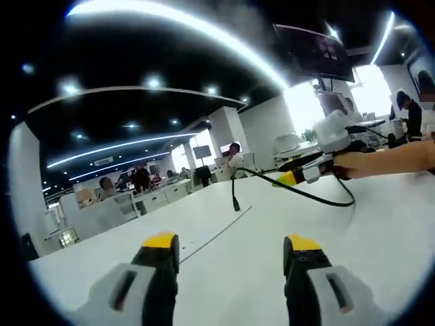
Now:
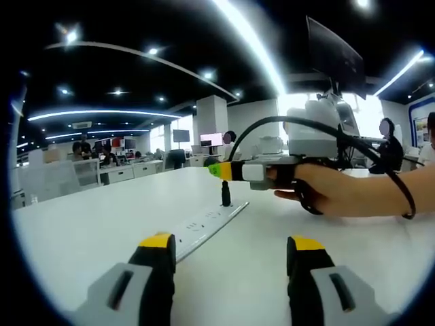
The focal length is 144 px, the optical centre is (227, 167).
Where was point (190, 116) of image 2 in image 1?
[206, 130]
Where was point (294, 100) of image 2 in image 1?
[299, 91]
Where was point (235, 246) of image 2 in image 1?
[239, 230]
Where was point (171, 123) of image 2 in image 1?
[190, 140]
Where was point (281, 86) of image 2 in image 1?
[283, 82]
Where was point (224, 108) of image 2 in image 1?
[236, 116]
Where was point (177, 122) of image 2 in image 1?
[195, 139]
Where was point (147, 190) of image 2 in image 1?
[186, 209]
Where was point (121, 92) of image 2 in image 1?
[133, 124]
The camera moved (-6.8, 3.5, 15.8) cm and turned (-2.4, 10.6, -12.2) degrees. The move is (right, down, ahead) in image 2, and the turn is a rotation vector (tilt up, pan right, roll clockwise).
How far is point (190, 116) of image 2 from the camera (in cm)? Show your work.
In image 1: (206, 130)
Lens distortion: small
Without the rotation = (206, 130) rotated by (2.4, -10.6, 12.2) degrees = (187, 115)
Shift in x = 187 - 190 = -3 px, too small to triangulate
Depth: about 580.0 cm
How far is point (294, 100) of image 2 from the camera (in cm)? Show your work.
In image 1: (299, 91)
Lens distortion: too large to triangulate
Depth: about 392.5 cm
